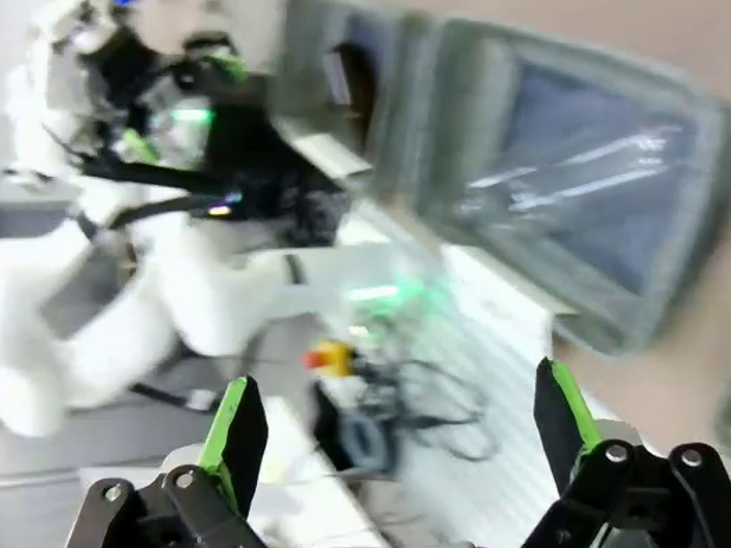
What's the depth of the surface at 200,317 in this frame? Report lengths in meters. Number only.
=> 0.715
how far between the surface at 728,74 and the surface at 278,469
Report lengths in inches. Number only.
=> 44.1
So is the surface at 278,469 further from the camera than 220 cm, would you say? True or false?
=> False
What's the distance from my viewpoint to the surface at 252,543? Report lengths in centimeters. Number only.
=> 8.2
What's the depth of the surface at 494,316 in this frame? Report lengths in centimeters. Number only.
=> 49.0
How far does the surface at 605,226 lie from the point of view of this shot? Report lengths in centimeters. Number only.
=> 43.1
